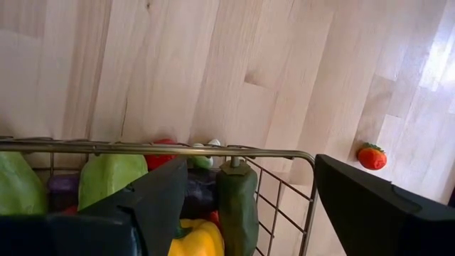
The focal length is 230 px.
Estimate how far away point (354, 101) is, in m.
0.32
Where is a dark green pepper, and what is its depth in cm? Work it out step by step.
Location: (236, 178)
Opposite edges: (219, 209), (256, 207)
Apparent size = √((256 - 219)² + (209 - 207)²) = 37 px
Physical size ≈ 3.3 cm
Depth = focal length · physical size / apparent size = 230 · 3.3 / 37 = 20.5 cm
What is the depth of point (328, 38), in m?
0.28
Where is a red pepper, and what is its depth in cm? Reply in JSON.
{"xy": [153, 161], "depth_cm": 22.3}
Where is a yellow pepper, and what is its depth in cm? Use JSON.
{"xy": [197, 242], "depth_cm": 18.9}
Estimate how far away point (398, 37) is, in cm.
32.2
